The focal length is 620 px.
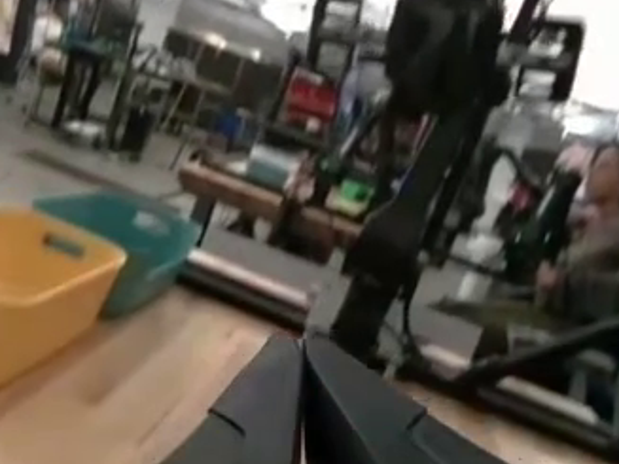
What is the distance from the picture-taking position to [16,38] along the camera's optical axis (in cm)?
525.3

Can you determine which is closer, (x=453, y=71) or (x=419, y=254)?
(x=453, y=71)

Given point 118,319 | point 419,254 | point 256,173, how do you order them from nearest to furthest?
1. point 118,319
2. point 419,254
3. point 256,173

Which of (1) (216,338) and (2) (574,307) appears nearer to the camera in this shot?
(1) (216,338)

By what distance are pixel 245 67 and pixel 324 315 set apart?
15.194 feet

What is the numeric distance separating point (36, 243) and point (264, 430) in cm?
55.7

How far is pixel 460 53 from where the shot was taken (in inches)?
15.72

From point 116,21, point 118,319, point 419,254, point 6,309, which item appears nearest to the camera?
point 6,309

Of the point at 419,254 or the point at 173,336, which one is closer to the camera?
the point at 173,336

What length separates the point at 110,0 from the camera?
5.151 metres

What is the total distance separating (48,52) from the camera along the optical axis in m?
5.276

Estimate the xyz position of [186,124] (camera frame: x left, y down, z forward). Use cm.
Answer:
(107.1, -93.1, 527.9)

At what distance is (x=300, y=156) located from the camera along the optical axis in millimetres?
2486

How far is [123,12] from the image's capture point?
16.921ft

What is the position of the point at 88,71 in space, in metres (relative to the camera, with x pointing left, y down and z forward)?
(1.946, -1.412, 5.276)

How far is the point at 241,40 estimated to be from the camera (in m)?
5.105

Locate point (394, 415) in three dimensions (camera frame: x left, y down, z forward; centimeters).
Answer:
(-1.0, 2.2, 7.3)

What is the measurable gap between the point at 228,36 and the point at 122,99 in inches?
42.51

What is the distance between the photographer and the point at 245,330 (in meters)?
0.706

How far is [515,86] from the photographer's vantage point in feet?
1.489

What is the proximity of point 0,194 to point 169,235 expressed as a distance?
3.379 m

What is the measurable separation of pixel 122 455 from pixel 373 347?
40.2 centimetres

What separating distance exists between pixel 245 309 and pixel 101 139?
5.042 metres
